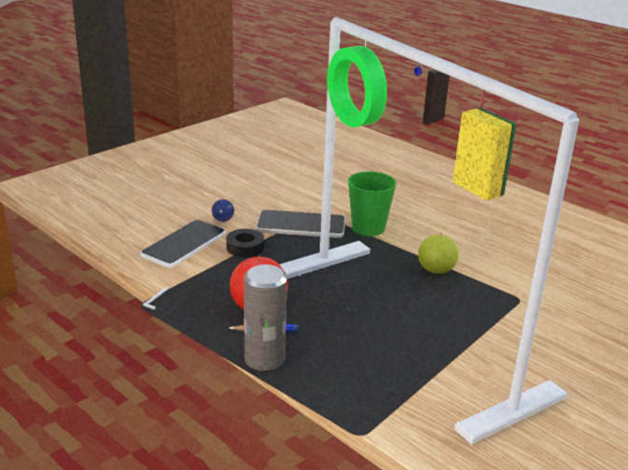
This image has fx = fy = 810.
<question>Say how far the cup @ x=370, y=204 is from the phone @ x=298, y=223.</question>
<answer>13 centimeters</answer>
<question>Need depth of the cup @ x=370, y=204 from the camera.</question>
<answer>133 centimeters</answer>
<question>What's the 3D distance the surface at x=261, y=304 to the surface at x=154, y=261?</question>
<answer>34 centimeters</answer>
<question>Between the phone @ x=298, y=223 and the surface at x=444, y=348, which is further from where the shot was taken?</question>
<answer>The phone @ x=298, y=223</answer>
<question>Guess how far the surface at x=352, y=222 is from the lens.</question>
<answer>138 centimeters</answer>
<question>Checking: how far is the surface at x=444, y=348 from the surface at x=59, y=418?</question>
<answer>112 centimeters</answer>
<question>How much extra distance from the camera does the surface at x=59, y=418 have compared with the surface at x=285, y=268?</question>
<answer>63 centimeters</answer>
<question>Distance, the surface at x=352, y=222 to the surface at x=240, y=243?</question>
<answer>20 centimeters</answer>
